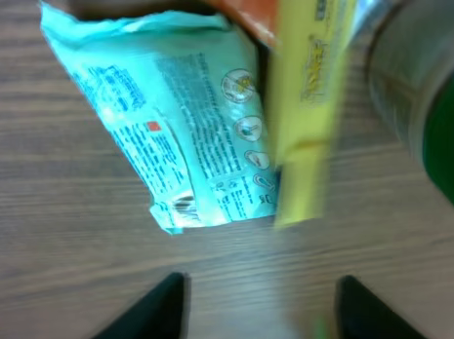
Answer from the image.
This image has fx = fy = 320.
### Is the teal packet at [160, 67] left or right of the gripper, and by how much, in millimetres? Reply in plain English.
With respect to the gripper tips, the lateral displacement of the teal packet at [160, 67] is 40 millimetres left.

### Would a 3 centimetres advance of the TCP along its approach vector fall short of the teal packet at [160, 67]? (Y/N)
Y.

